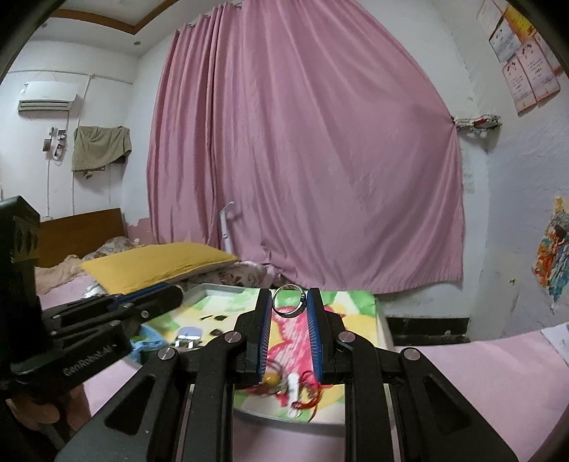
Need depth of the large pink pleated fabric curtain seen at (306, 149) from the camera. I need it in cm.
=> Depth: 120.9 cm.
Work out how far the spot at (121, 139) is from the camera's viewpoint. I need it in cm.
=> 183.8 cm from the camera.
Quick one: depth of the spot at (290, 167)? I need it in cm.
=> Roughly 127.5 cm from the viewpoint.
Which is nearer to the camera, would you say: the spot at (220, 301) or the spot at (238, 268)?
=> Pretty sure it's the spot at (220, 301).
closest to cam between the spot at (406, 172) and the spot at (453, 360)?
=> The nearer one is the spot at (453, 360).
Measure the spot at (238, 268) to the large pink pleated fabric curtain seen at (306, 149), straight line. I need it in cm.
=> It comes to 77.4 cm.
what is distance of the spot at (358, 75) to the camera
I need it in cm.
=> Depth: 97.9 cm.
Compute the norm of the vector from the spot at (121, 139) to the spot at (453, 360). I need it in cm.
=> About 303.2 cm, straight-line.
